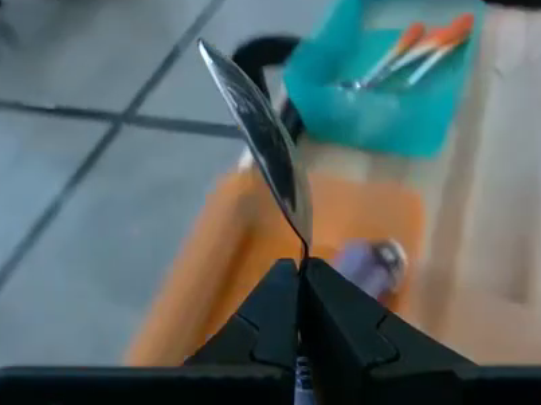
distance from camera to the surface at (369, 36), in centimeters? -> 42.6 centimeters
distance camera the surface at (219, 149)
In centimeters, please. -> 171.6 centimeters
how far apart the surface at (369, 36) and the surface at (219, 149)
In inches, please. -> 52.2 inches
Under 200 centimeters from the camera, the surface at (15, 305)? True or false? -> true
